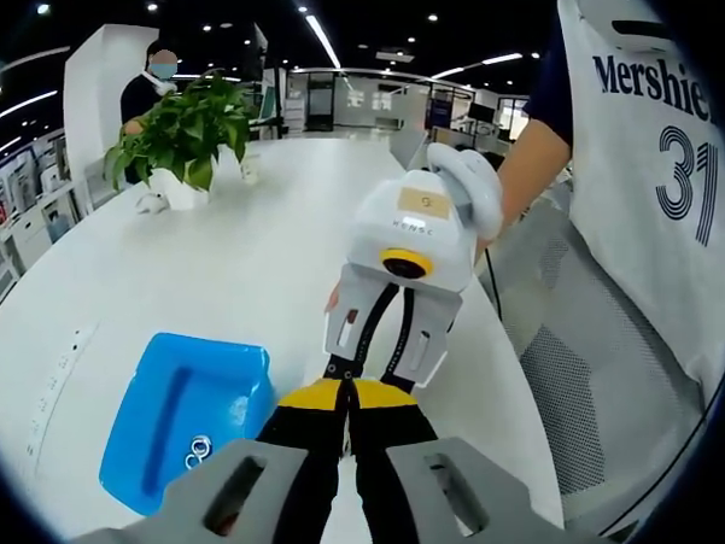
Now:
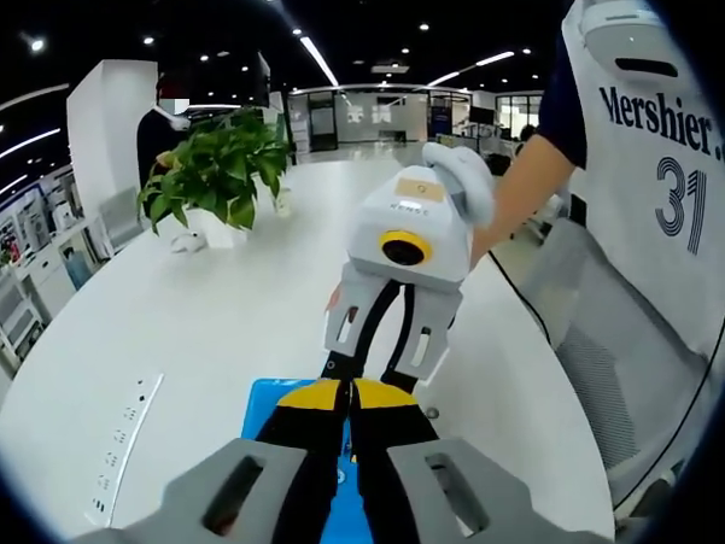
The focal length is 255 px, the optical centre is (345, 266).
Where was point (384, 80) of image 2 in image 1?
[387, 67]
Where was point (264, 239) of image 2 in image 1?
[226, 202]
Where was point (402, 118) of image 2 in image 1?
[401, 108]
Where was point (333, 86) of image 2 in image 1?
[335, 68]
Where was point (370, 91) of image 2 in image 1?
[373, 76]
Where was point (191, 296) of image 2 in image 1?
[140, 254]
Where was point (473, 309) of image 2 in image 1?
hidden
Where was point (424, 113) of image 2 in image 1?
[423, 105]
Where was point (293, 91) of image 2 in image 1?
[294, 69]
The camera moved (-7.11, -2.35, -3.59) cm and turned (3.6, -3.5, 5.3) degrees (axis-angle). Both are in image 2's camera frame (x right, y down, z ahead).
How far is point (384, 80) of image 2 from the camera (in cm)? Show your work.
Same point in image 1: (387, 67)
Lens distortion: too large to triangulate
Estimated depth ≈ 521.3 cm
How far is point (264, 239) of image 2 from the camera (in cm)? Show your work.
Same point in image 1: (226, 202)
Lens distortion: too large to triangulate
Estimated depth ≈ 64.5 cm
